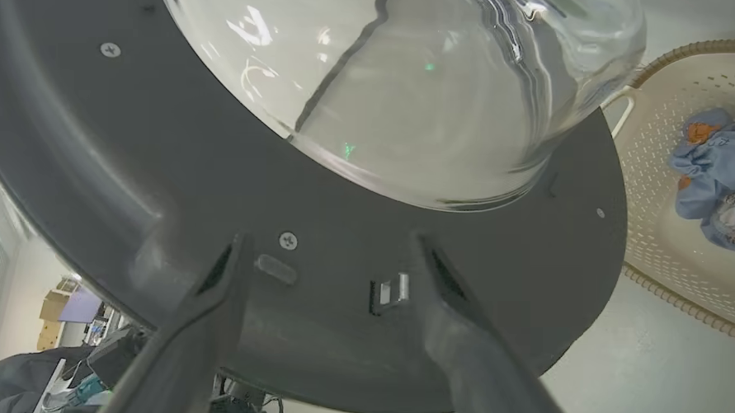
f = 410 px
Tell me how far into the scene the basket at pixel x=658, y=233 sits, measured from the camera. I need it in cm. Its depth is about 52.3 cm.
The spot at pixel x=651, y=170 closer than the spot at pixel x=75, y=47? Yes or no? no
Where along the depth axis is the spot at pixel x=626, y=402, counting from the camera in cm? About 51.3 cm.
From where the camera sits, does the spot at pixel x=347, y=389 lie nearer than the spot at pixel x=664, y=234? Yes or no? yes
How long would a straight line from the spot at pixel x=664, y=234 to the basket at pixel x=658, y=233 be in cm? Close to 0.6 cm.
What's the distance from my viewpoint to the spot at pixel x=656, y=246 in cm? Maybe 51.5 cm.
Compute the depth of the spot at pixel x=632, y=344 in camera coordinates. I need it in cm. 52.9 cm, roughly.
